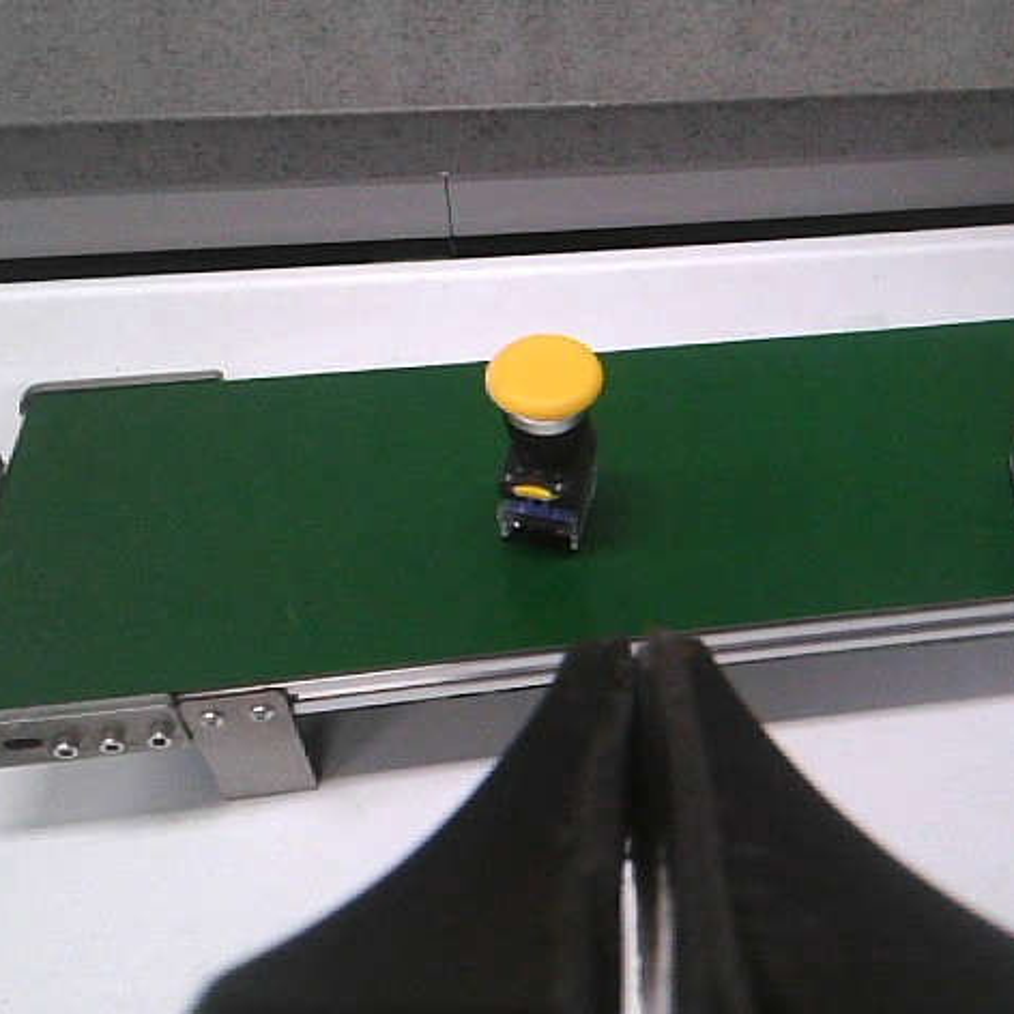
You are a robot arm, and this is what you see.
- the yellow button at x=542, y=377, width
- I'd estimate 4 centimeters.
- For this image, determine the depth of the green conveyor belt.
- Looks like 38 centimeters.
